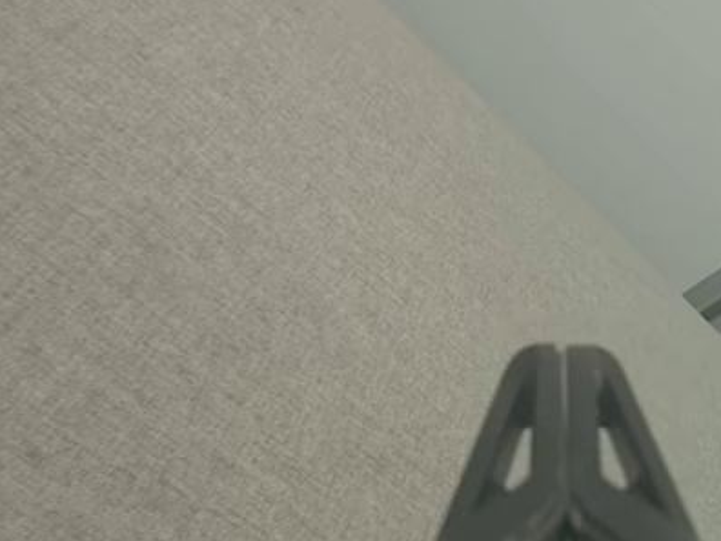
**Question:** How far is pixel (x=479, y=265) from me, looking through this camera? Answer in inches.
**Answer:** 12.9 in

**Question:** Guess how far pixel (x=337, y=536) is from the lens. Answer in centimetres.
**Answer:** 21.7 cm

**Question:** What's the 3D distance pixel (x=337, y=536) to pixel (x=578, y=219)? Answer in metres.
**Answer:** 0.246 m

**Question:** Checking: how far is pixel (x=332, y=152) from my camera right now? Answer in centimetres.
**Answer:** 31.2 cm

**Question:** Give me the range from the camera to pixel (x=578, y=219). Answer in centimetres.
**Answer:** 42.0 cm

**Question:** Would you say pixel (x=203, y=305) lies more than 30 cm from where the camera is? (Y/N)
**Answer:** N

